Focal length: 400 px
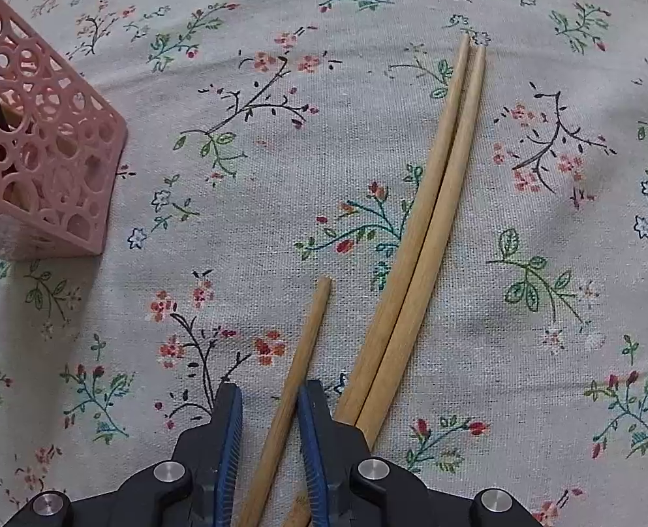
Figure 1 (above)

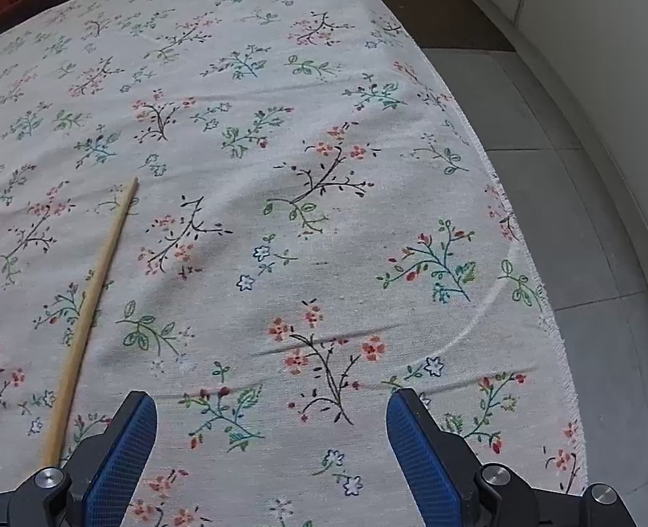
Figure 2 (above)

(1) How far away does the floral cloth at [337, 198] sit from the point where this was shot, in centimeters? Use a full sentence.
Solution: The floral cloth at [337, 198] has a depth from the camera of 22.0 cm.
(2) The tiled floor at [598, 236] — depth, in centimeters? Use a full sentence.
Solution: Seen from the camera, the tiled floor at [598, 236] lies at a depth of 57.5 cm.
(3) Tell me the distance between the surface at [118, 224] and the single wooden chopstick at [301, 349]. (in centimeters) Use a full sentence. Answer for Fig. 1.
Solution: The direct distance between the surface at [118, 224] and the single wooden chopstick at [301, 349] works out to 9.3 cm.
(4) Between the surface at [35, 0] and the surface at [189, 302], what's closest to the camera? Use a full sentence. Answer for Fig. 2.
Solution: Between the surface at [35, 0] and the surface at [189, 302], the one that comes first in depth is the surface at [189, 302].
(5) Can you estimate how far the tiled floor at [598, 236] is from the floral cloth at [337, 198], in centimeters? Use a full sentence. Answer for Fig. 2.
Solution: As the crow flies, the floral cloth at [337, 198] to the tiled floor at [598, 236] is 58.6 cm.
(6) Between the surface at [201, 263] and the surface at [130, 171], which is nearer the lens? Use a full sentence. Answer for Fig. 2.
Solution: Of the surface at [130, 171] and the surface at [201, 263], the shallower in depth is the surface at [201, 263].
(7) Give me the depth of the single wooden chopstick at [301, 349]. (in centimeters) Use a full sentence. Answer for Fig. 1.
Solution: Relative to the camera, the single wooden chopstick at [301, 349] sits at a depth of 12.7 cm.
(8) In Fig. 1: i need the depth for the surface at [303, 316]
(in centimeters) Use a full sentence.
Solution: The distance from the camera to the surface at [303, 316] is 13.1 cm.
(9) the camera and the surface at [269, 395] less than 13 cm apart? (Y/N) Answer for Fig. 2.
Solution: N
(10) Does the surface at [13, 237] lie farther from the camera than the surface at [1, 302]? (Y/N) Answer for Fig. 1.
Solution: N
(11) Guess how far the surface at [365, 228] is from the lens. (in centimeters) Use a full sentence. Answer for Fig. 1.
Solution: From the lens, the surface at [365, 228] is about 13.5 cm away.
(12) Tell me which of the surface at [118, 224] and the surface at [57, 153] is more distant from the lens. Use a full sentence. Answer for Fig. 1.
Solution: Of the surface at [118, 224] and the surface at [57, 153], the one sitting further away is the surface at [118, 224].
